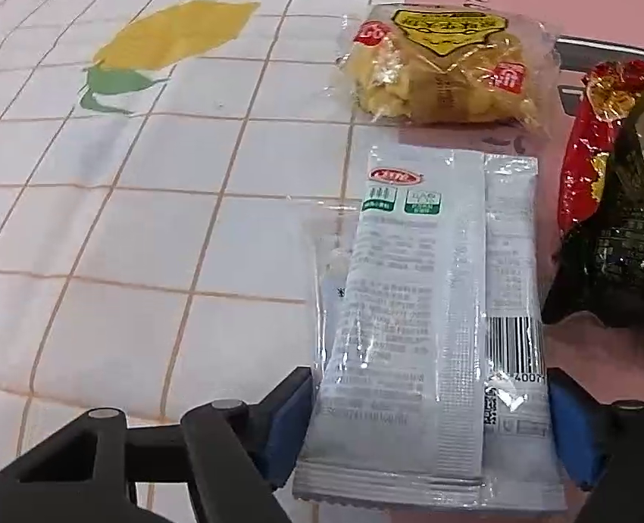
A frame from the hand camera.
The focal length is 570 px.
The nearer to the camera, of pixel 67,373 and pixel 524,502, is pixel 524,502.
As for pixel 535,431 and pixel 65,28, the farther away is pixel 65,28.
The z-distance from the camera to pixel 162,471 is four inches.
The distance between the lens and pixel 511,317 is six inches.
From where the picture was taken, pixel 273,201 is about nine inches away.
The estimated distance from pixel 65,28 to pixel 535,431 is fourteen inches.
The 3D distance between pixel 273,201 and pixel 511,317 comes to four inches.
